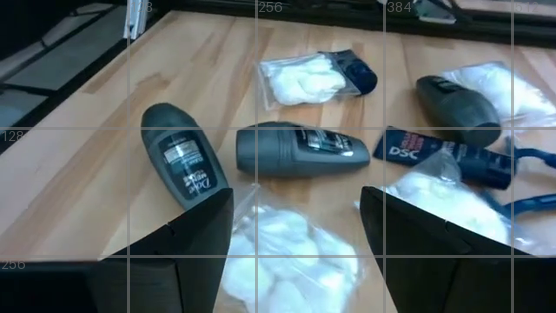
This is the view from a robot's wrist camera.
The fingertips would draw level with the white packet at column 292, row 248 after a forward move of 2.2 in.
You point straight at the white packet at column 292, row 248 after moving 0.0 in left and 2.6 in down.
